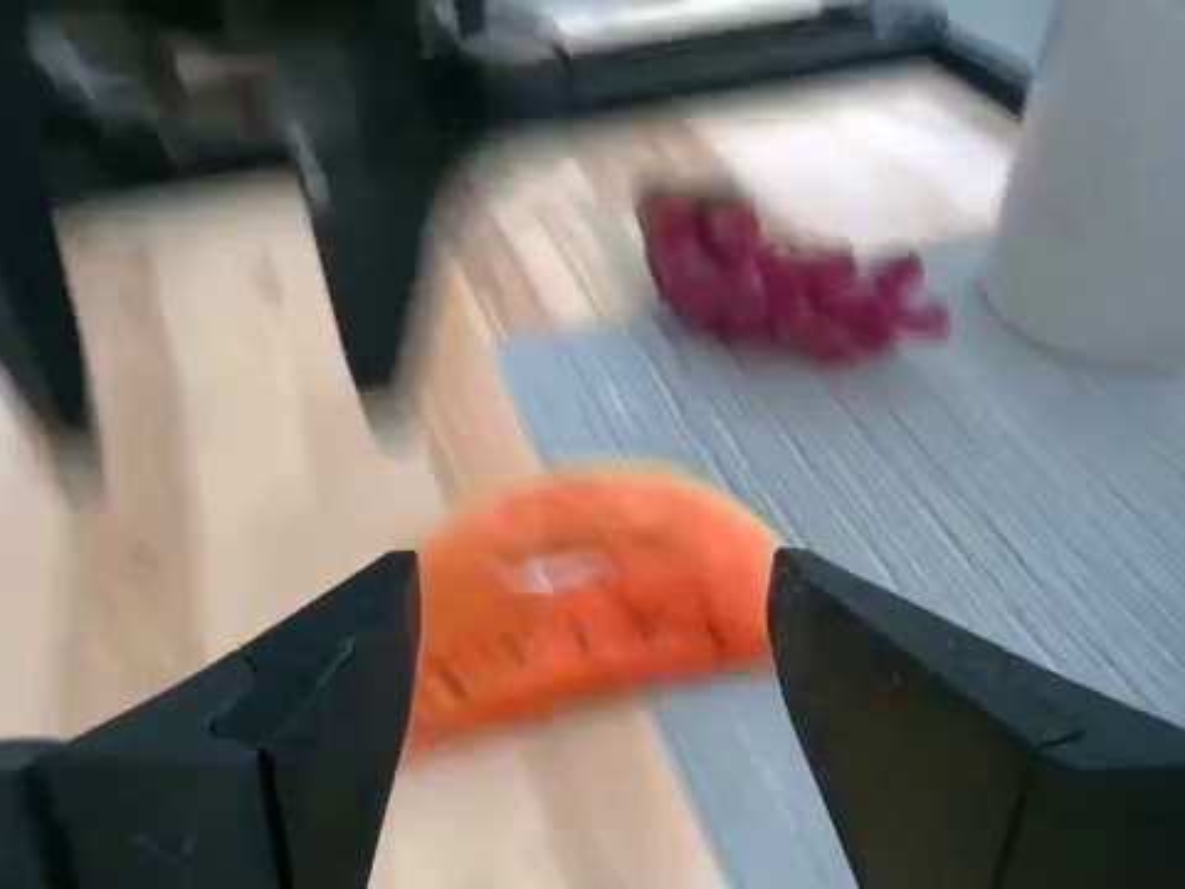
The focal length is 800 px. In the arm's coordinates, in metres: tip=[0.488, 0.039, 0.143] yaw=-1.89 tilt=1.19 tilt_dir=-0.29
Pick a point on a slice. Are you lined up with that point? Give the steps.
Slice: pixel (573, 606)
Spot straight below the gripper: below the image
Error right in the image ≈ -0.003 m
Error up in the image ≈ 0.076 m
Image right, in the arm's axes = (cos(yaw), sin(yaw)) = (cos(-1.89), sin(-1.89)) = (-0.314, -0.949)
Image up, in the arm's axes = (-sin(yaw), cos(yaw)) = (0.949, -0.314)
Move = error right × image right + error up × image up = -0.003 × (-0.314, -0.949) + 0.076 × (0.949, -0.314) = (0.073, -0.021) m
Goal = tip + move = (0.488, 0.039) + (0.073, -0.021) = (0.561, 0.018) m
Length of the move = √(0.073² + (-0.021)²) = 0.076 m
Lined up (within 0.02 m)? 0.076 ≥ 0.02, so no
